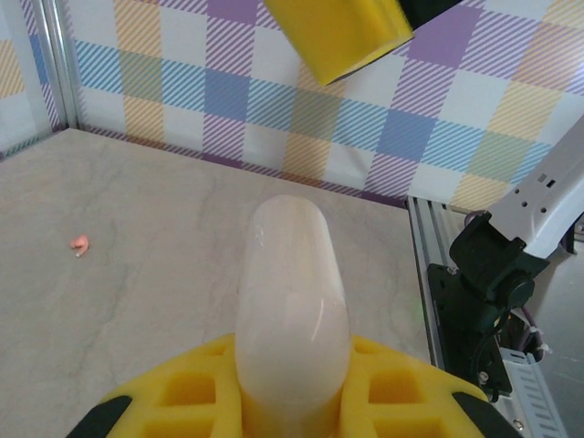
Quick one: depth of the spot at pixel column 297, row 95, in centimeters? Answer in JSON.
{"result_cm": 67}

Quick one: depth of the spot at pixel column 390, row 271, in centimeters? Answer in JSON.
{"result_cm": 54}

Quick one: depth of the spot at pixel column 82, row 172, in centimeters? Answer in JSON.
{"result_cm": 61}

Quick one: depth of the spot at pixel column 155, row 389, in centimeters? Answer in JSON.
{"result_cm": 6}

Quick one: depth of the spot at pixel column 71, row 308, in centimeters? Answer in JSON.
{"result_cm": 40}

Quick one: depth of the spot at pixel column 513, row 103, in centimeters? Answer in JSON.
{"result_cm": 61}

